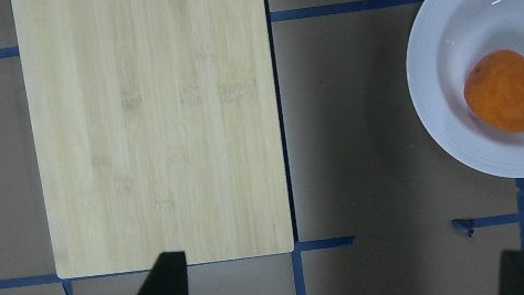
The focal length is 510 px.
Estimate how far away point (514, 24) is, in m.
0.515
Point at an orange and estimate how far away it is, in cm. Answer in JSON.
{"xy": [509, 92], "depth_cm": 46.4}
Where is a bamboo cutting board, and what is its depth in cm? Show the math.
Pixel: (143, 29)
Edges: (30, 114), (273, 83)
Span in the image = √((273 − 30)² + (114 − 83)²) = 245 px
Actual span ≈ 24.3 cm
Distance = focal length × actual span / span in the image = 510 × 24.3 / 245 = 50.6 cm
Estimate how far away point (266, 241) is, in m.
0.523
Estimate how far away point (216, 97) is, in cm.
50.8
